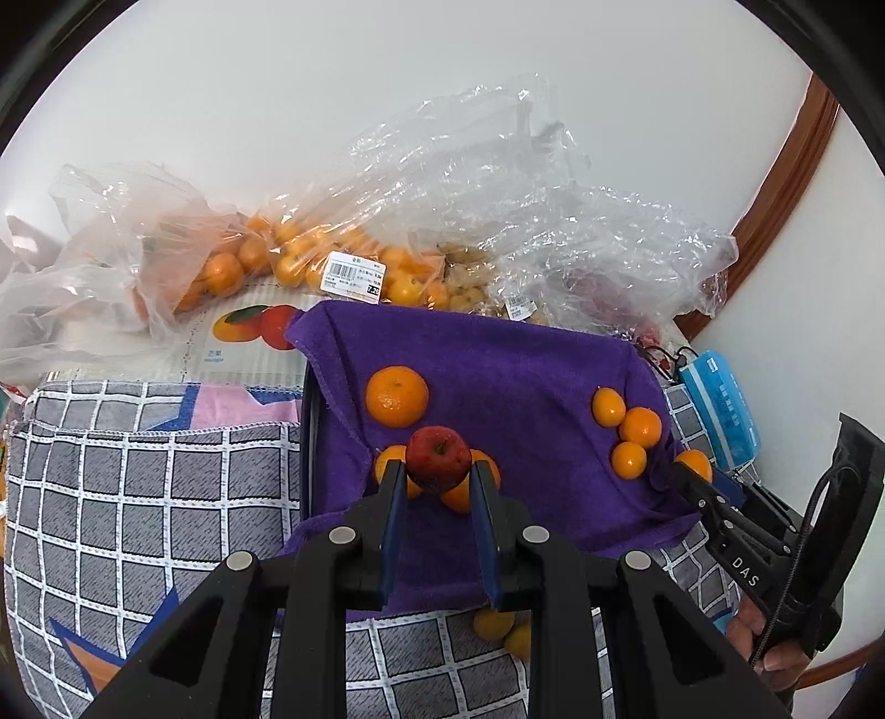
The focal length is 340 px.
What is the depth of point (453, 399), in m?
0.261
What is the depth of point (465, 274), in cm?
31.1
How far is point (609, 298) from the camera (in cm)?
30.2
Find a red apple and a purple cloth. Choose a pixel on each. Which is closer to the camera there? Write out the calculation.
Red apple: at (437, 455), depth ≈ 11.6 cm
Purple cloth: at (511, 385), depth ≈ 28.7 cm
Comparison: 11.6 < 28.7
Answer: red apple
